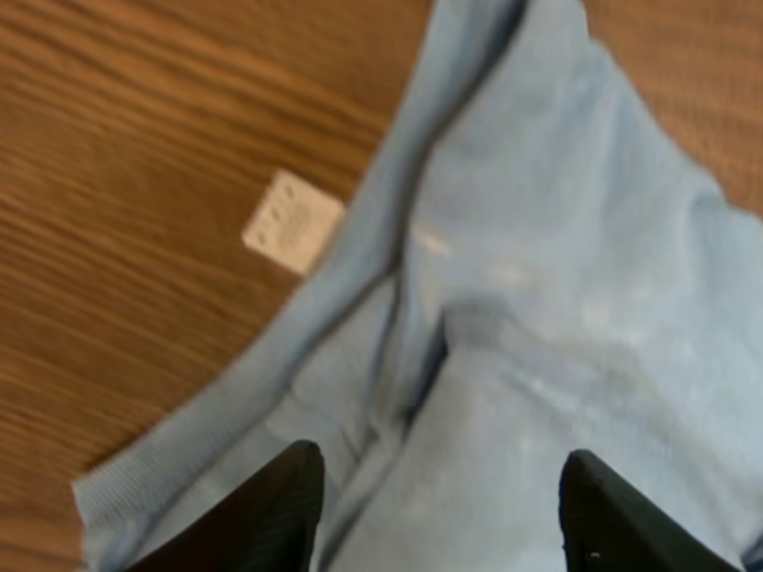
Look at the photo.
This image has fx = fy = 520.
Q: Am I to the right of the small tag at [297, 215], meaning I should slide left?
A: yes
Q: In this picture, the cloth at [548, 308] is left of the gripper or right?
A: My answer: right.
